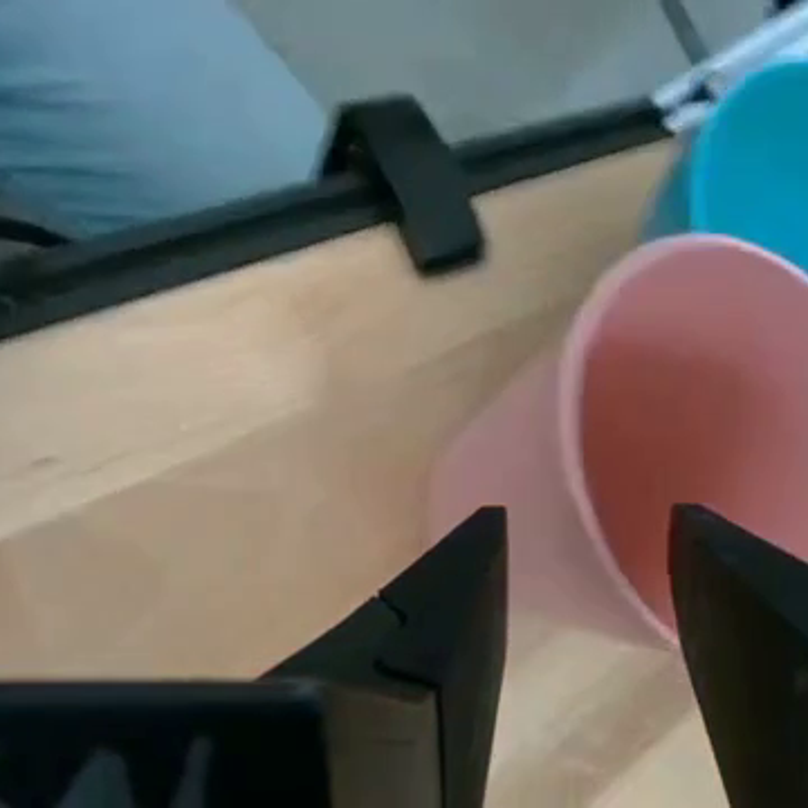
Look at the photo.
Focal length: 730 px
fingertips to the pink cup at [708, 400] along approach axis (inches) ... 2.7
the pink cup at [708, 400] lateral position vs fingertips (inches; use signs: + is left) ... -1.4
